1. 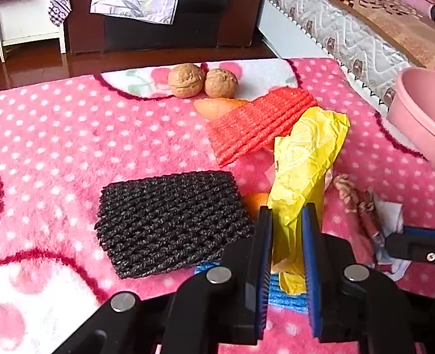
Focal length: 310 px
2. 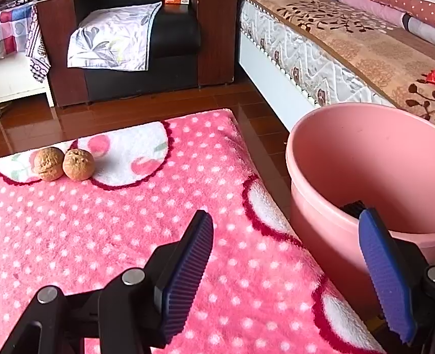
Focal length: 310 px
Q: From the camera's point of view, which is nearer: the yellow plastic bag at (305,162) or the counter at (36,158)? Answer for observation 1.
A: The yellow plastic bag.
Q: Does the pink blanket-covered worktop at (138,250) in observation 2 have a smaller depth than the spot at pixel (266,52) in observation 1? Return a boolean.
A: True
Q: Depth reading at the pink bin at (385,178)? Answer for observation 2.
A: Approximately 41 cm.
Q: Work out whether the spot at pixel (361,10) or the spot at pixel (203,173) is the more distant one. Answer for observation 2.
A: The spot at pixel (361,10).
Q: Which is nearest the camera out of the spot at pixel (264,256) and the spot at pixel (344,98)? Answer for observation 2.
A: The spot at pixel (264,256).
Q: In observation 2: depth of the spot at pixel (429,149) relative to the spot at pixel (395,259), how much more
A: Approximately 26 cm.
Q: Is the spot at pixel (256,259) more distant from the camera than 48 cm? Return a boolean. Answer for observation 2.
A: False
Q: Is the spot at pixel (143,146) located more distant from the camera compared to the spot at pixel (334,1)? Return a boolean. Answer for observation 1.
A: False
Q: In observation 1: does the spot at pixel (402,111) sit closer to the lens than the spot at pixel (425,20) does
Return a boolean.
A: True
